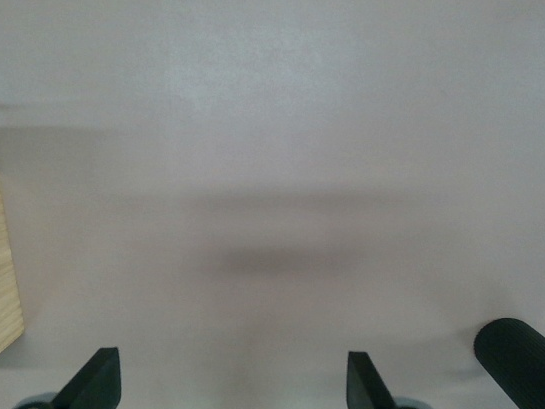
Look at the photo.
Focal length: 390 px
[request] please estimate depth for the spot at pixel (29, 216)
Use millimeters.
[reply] 557
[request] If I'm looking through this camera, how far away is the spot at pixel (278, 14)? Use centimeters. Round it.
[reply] 50
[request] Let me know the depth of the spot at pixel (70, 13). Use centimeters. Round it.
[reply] 50
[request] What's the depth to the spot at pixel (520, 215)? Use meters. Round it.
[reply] 0.57
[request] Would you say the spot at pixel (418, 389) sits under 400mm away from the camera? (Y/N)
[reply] N
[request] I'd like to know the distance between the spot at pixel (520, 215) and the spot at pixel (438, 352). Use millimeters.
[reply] 245
